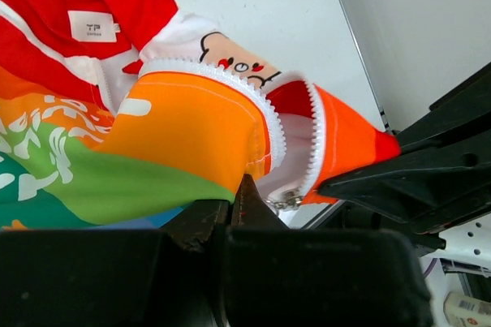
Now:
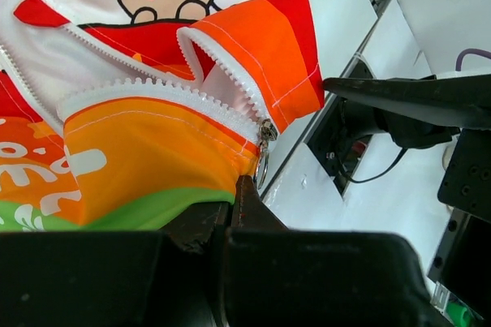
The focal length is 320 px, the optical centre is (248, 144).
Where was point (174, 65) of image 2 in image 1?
hidden
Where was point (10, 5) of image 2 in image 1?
[121, 65]
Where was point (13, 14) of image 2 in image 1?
[121, 69]
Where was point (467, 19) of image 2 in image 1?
hidden
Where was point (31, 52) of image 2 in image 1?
[121, 94]
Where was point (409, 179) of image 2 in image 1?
hidden
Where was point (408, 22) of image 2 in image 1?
hidden
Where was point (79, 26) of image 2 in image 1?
hidden
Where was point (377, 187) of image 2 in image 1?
hidden
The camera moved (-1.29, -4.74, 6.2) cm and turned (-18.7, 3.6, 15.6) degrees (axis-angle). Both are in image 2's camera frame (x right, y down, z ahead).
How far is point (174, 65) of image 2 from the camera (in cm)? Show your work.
Match in image 1: hidden, so can't triangulate
Estimated depth ~ 27.0 cm
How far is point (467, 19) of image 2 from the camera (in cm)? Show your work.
Match in image 1: hidden, so can't triangulate
Estimated depth ~ 57.7 cm
